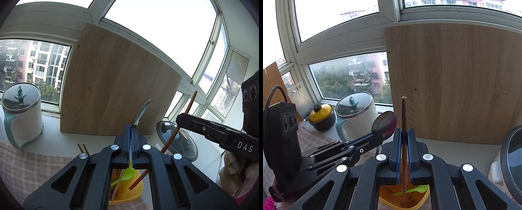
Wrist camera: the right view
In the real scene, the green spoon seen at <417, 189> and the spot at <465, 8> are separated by 0.536 m, point to point.
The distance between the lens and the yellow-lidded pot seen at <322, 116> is 0.587 m.
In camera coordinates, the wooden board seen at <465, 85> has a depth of 0.330 m.
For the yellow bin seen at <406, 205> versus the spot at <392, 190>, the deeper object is the spot at <392, 190>.
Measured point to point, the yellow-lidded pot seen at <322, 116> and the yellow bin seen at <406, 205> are 0.547 m apart.
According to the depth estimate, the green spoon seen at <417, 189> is 0.246 m from the camera.
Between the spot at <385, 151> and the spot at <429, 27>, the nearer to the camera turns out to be the spot at <385, 151>.
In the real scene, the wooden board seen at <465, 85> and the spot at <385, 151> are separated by 0.335 m, point to point.
